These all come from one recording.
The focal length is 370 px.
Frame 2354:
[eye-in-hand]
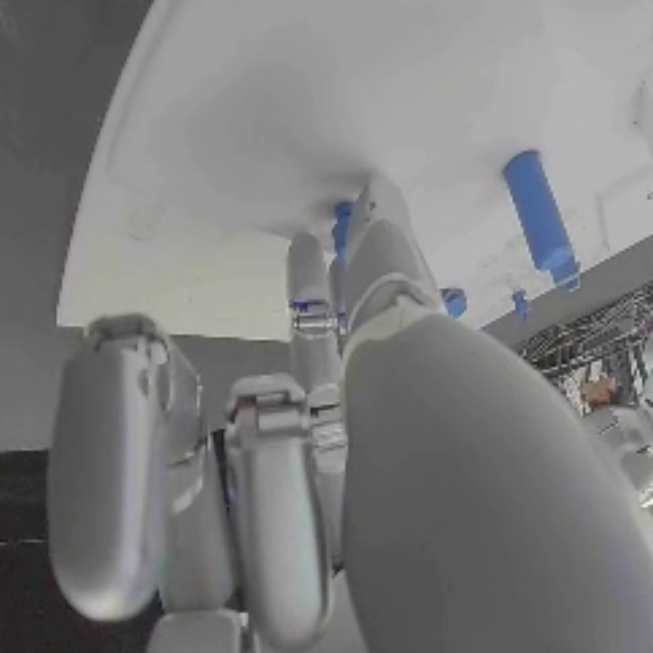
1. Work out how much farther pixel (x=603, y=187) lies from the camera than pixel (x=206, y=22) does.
approx. 91 mm
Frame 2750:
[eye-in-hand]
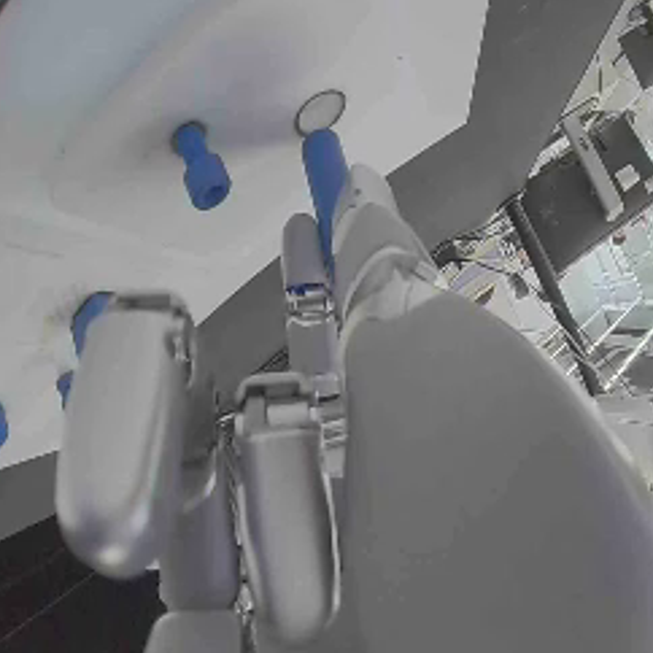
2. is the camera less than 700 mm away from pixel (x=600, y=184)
no
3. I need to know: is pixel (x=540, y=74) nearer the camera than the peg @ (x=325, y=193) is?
no
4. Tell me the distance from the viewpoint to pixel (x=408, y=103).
approx. 169 mm
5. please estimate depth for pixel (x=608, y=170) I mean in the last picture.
approx. 960 mm
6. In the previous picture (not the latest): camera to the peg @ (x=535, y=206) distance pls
approx. 121 mm
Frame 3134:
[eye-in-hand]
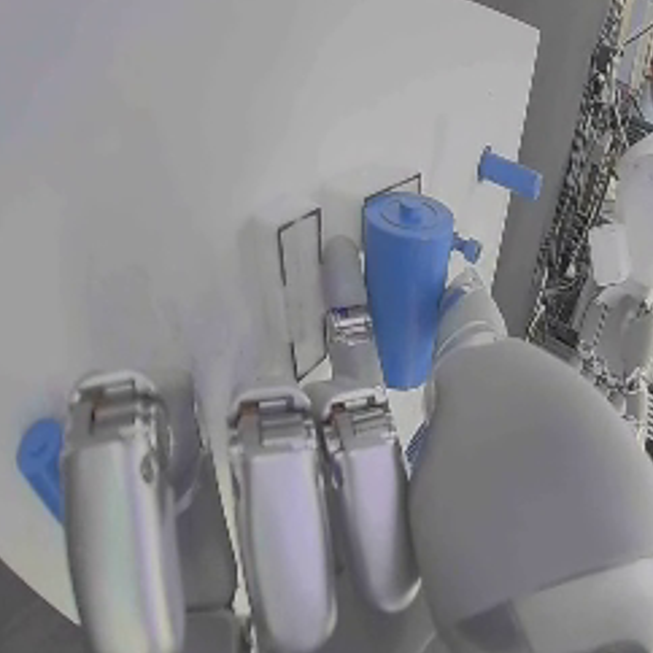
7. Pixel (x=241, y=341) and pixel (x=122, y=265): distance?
approx. 51 mm
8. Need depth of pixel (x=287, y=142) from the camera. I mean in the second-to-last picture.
approx. 146 mm
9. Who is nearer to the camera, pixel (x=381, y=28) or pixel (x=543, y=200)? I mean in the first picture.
pixel (x=381, y=28)
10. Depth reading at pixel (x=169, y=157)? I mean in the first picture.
approx. 108 mm
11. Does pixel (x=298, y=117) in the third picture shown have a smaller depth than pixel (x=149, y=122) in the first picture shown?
no
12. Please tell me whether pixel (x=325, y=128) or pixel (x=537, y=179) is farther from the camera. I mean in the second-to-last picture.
pixel (x=537, y=179)
